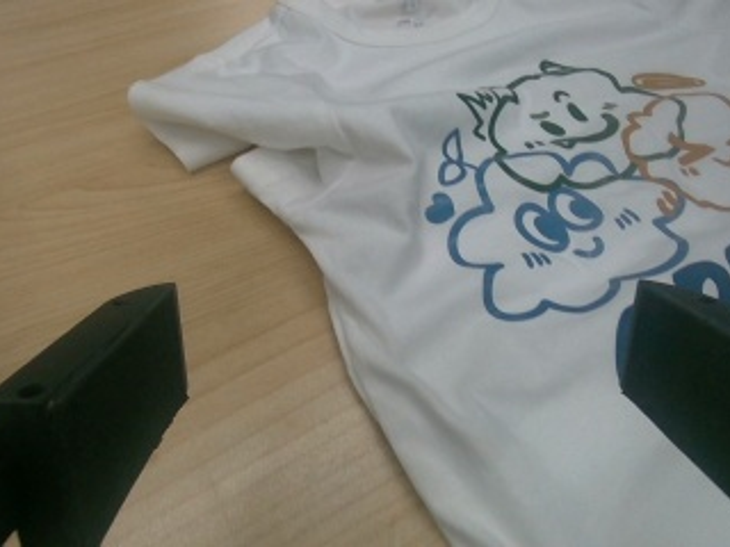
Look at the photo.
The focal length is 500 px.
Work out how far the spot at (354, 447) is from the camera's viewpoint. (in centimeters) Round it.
~16 cm
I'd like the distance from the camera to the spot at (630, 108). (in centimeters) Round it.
~27 cm
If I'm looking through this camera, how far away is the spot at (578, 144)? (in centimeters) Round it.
~24 cm
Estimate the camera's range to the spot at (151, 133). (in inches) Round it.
~9 in
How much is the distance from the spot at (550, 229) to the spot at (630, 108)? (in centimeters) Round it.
~11 cm
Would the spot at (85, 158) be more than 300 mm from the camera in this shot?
no
